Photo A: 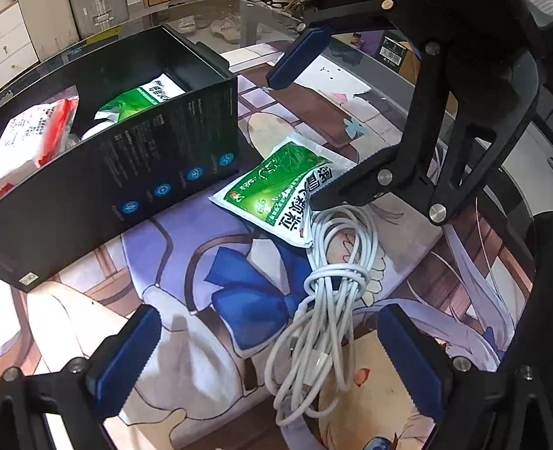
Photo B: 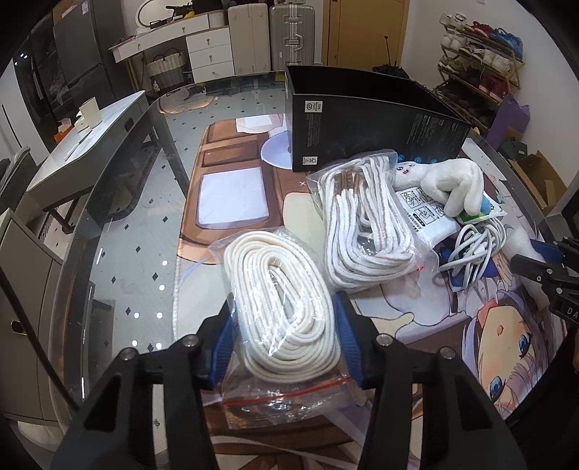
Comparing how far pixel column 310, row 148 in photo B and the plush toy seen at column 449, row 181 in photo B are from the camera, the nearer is the plush toy seen at column 449, row 181 in photo B.
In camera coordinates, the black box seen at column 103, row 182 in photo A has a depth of 0.113 m.
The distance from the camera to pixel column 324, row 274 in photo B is 0.121 m.
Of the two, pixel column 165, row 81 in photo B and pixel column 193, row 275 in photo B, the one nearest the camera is pixel column 193, row 275 in photo B.
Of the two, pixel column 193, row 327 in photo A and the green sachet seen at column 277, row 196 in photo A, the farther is the green sachet seen at column 277, row 196 in photo A.
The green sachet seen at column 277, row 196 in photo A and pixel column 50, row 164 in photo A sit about 0.122 m from each other.
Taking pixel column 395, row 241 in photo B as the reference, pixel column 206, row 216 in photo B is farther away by 0.048 m.
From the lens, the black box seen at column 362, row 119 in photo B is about 0.143 m away.
